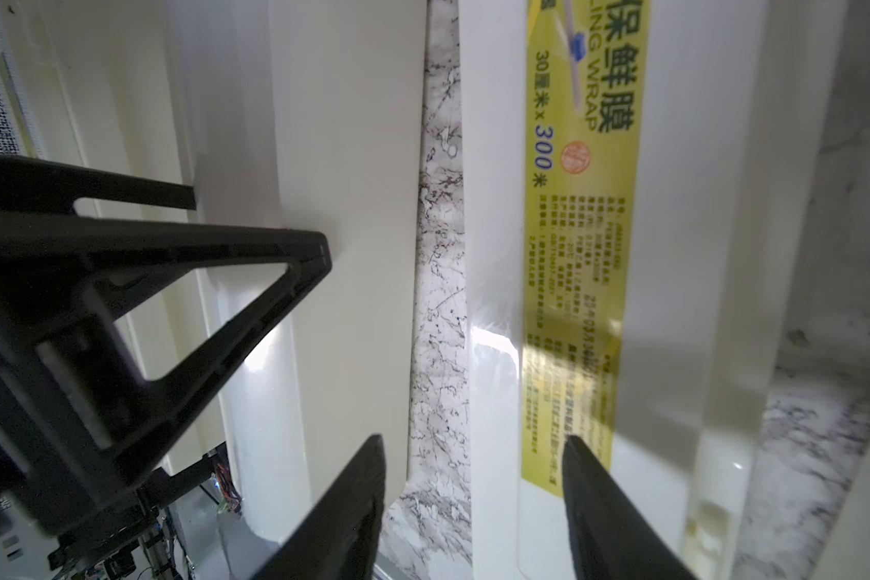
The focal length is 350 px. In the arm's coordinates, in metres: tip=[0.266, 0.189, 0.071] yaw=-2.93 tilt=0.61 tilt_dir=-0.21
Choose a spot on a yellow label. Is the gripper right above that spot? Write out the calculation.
Yellow label: pixel (588, 0)
Where the gripper would land: (527, 400)
Offset right in the image: about 0.014 m
Offset up in the image: about 0.111 m
Image right, in the arm's axes = (cos(yaw), sin(yaw)) = (cos(-2.93), sin(-2.93)) = (-0.978, -0.210)
Image up, in the arm's axes = (-sin(yaw), cos(yaw)) = (0.210, -0.978)
Move = offset right * image right + offset up * image up = 0.014 * (-0.978, -0.210) + 0.111 * (0.210, -0.978) = (0.010, -0.111) m
Goal = tip + move = (0.266, 0.189) + (0.010, -0.111) = (0.276, 0.078) m
Length of the move = sqrt(0.010^2 + (-0.111)^2) = 0.111 m
Lined up (within 0.02 m)? 0.111 >= 0.02, so no
